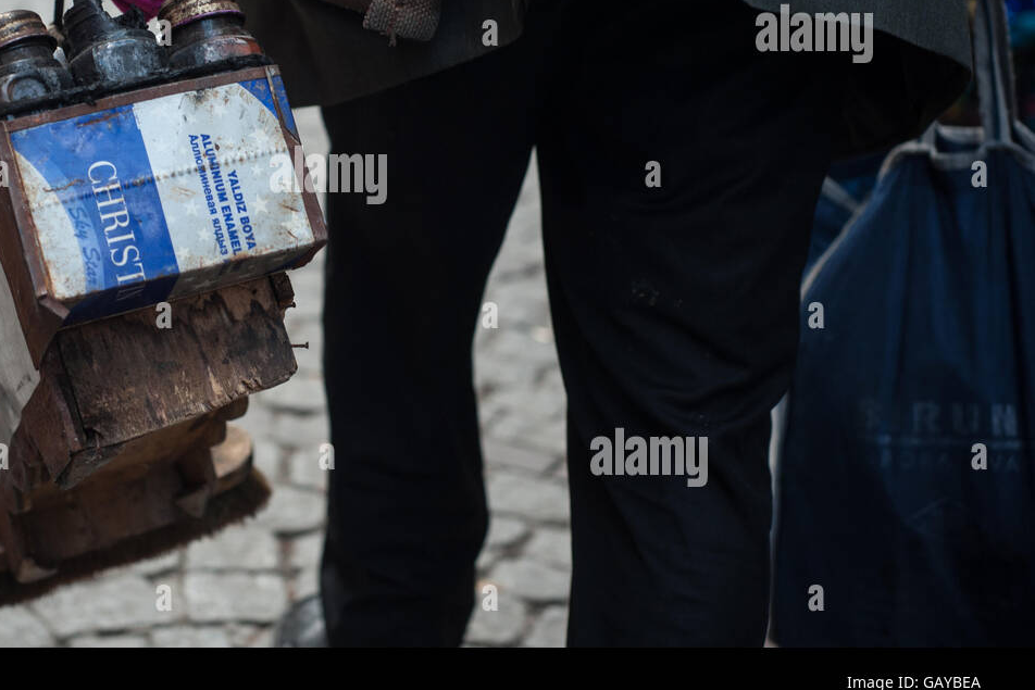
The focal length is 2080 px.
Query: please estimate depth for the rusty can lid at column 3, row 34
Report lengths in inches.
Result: 55.9 in
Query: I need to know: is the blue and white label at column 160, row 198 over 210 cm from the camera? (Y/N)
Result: N
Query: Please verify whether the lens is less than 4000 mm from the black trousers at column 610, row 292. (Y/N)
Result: Y
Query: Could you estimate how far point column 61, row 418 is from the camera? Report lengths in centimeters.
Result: 142.3 cm
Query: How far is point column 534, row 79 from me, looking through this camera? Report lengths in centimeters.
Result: 158.8 cm
